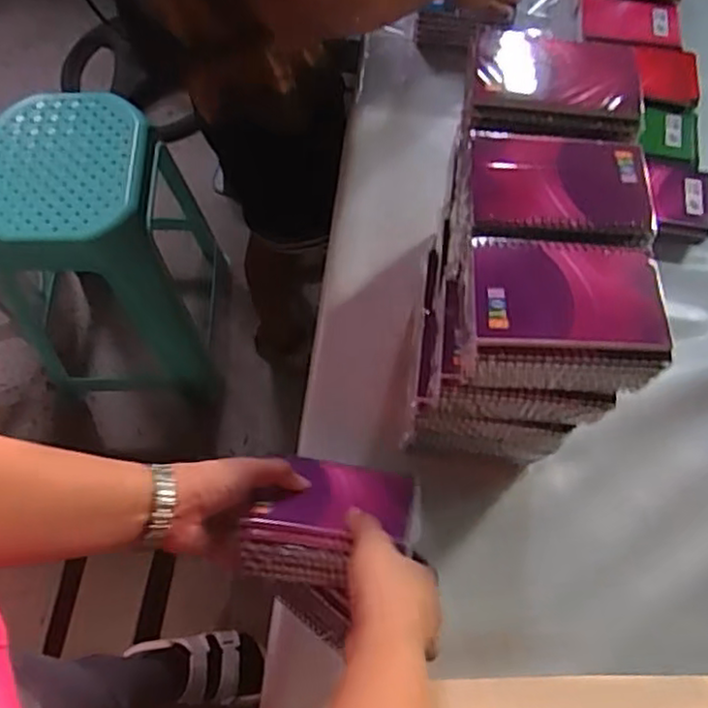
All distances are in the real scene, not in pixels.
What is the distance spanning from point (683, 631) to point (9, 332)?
142.7 cm

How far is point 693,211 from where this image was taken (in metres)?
0.800

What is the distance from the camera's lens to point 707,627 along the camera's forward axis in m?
0.628

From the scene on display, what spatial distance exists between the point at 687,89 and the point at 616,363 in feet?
1.924

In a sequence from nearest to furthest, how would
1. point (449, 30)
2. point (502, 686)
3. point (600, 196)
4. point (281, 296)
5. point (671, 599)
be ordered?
point (502, 686), point (600, 196), point (671, 599), point (449, 30), point (281, 296)

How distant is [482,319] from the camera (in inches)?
18.36

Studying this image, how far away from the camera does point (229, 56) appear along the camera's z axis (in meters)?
0.840

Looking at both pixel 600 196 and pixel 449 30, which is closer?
pixel 600 196

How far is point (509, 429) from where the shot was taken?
0.569m

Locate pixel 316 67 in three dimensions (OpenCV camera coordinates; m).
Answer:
(-0.051, -0.387, 0.933)

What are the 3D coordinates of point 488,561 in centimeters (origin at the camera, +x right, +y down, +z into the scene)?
(13.2, 20.3, 66.8)

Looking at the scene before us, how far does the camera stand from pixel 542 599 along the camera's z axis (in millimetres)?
650

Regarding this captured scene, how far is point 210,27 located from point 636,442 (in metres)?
0.663

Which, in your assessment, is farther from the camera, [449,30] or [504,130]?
[449,30]

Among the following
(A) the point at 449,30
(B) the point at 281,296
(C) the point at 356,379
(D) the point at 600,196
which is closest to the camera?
(D) the point at 600,196

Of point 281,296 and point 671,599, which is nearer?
point 671,599

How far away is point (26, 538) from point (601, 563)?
0.512 m

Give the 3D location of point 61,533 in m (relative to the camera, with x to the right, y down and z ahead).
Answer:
(-0.188, 0.115, 0.439)

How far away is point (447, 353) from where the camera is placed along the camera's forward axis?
1.704 feet

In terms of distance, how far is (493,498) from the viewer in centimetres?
67.8

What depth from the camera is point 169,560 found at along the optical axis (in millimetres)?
1232

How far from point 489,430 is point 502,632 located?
8.02 inches

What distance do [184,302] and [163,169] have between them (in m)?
0.305
